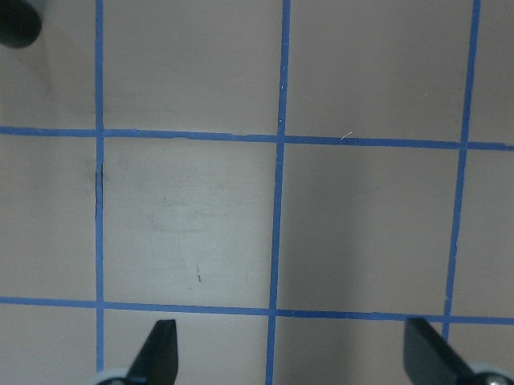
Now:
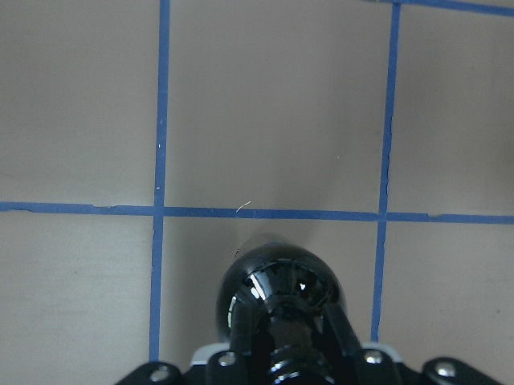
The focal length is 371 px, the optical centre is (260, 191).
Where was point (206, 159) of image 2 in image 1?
[318, 97]
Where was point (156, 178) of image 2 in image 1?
[279, 113]
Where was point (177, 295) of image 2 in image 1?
[293, 205]
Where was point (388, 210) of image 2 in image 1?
[468, 140]
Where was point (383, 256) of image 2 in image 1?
[463, 178]
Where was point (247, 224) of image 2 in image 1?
[349, 150]
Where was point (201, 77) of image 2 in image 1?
[316, 32]
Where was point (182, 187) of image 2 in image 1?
[299, 120]
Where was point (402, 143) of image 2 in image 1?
[483, 82]
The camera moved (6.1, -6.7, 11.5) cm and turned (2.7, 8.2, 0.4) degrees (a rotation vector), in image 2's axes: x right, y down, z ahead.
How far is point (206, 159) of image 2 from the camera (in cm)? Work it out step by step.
In image 1: (318, 97)
Lens distortion: small
Corrected for the turn = (318, 97) rotated by (-2.7, -8.2, -0.4) degrees = (264, 116)
Shift in x = 264 - 206 = 58 px
Pixels from centre = 264 - 260 = 4 px
Depth = (focal length * move right - pixels from centre * move ahead) / shift = (371 * 6.1 - 4 * 11.5) / 58 = (2263.1 - 46) / 58 = 2217.1 / 58 = 38.2 cm
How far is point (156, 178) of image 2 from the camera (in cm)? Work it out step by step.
In image 1: (279, 113)
Lens distortion: small
Corrected for the turn = (279, 113) rotated by (-2.7, -8.2, -0.4) degrees = (225, 131)
Shift in x = 225 - 156 = 69 px
Pixels from centre = 225 - 260 = -35 px
Depth = (focal length * move right - pixels from centre * move ahead) / shift = (371 * 6.1 - (-35) * 11.5) / 69 = (2263.1 - (-402.5)) / 69 = 2665.6 / 69 = 38.6 cm
